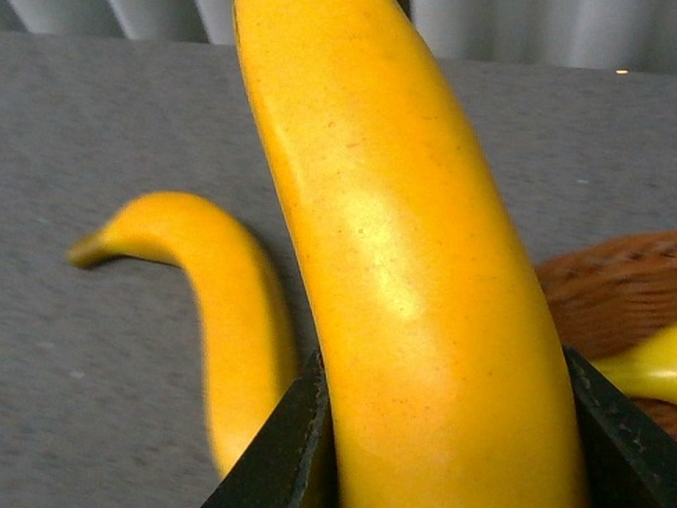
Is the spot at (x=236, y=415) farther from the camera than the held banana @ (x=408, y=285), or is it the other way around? The spot at (x=236, y=415)
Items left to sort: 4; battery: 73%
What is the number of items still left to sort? 4 items
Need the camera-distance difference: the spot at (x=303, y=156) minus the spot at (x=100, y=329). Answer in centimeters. -21 cm
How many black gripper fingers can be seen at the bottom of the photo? Two
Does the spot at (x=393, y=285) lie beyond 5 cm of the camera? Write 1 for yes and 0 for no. 1
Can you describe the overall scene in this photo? A large yellow-orange banana fills the middle of the view, between the dark fingers of a gripper. Another banana lies on a grey surface to the left, and at the right edge there is a brown woven item with something yellow by it. A pale, ridged surface runs along the top.
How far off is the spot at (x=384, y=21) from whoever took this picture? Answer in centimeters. 9 cm
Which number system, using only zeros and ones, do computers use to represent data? Binary
